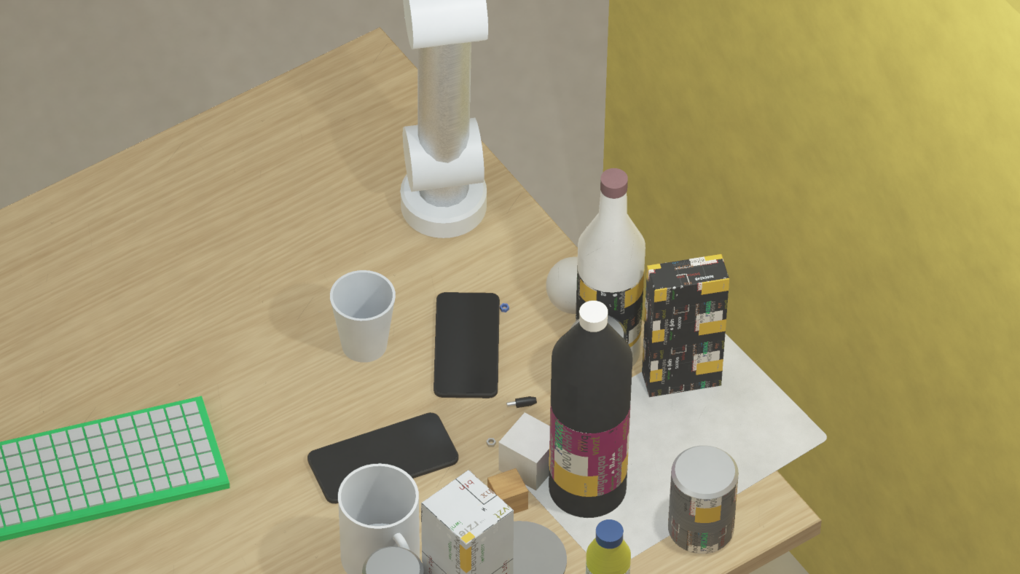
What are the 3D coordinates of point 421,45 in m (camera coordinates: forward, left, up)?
(4.491, 0.099, 0.269)

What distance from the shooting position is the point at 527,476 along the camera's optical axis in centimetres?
452.4

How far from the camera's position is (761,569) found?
5.526 m

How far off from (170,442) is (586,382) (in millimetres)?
524

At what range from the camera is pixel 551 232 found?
15.681 ft

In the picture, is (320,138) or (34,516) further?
(320,138)

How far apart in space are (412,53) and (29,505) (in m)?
1.794

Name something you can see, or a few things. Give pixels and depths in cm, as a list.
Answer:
- plug [522, 402]: 460.2 cm
- cube [526, 450]: 450.5 cm

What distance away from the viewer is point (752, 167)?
5.112 metres

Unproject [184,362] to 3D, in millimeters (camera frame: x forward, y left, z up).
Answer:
(4650, 376, -87)

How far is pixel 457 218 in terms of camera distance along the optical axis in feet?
15.578

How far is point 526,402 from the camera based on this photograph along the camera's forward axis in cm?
460.3

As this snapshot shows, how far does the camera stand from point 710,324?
178.71 inches

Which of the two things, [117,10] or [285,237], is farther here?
[117,10]

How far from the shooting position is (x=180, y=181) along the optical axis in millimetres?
4828

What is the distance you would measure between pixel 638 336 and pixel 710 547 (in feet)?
0.947

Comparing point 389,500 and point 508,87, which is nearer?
point 389,500

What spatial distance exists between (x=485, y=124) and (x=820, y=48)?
4.279 ft
